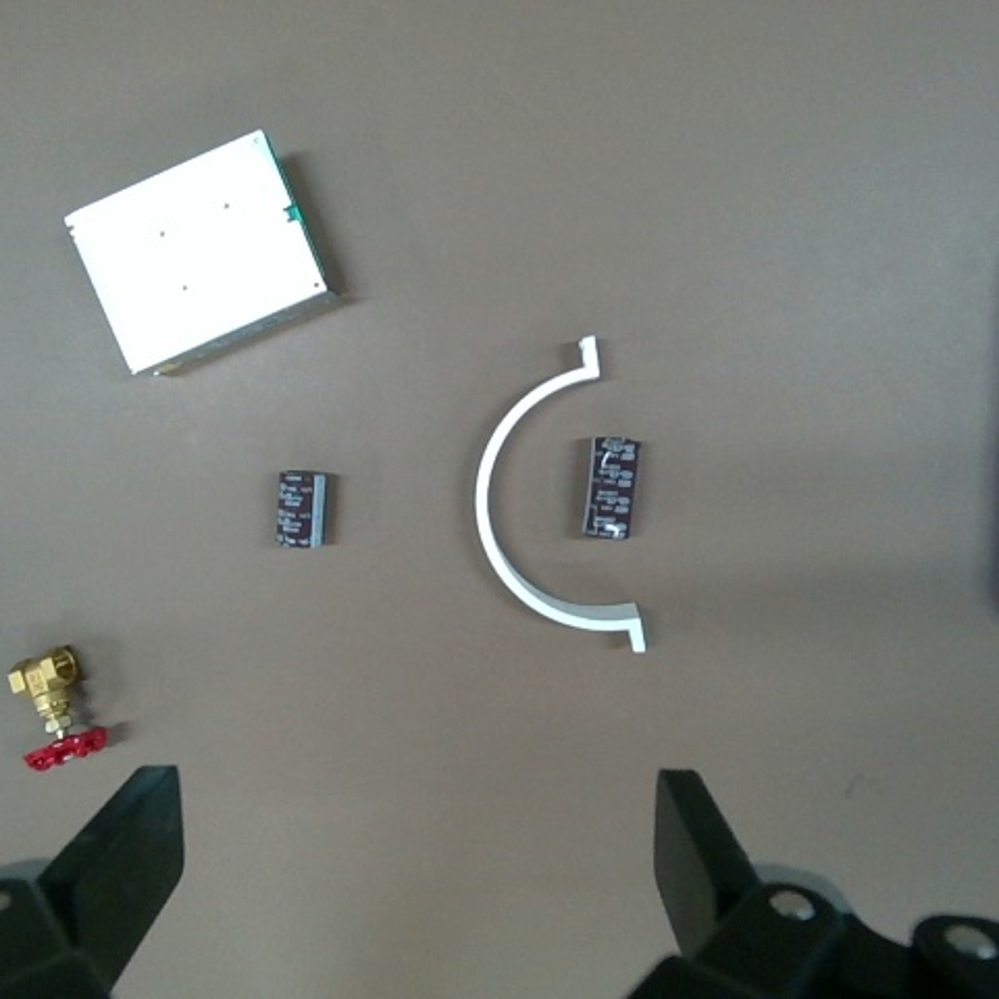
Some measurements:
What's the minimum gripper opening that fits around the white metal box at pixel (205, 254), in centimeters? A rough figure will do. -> 13
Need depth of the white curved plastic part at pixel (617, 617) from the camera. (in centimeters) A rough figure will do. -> 51
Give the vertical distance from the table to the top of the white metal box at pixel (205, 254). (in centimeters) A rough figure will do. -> 4
